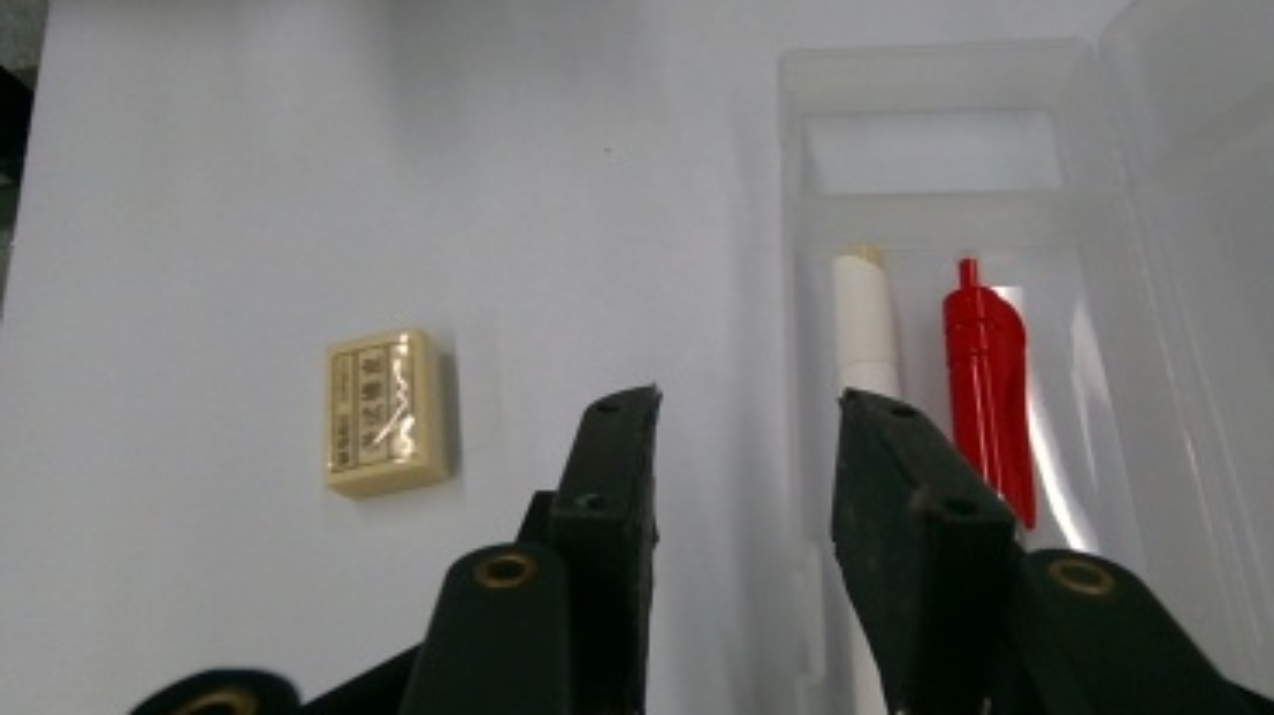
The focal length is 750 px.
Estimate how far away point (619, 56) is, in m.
0.208
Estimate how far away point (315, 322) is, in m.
0.182
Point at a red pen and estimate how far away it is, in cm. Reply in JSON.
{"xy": [982, 385], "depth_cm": 15.1}
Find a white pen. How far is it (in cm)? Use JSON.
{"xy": [868, 350], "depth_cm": 15.5}
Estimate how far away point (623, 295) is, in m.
0.178
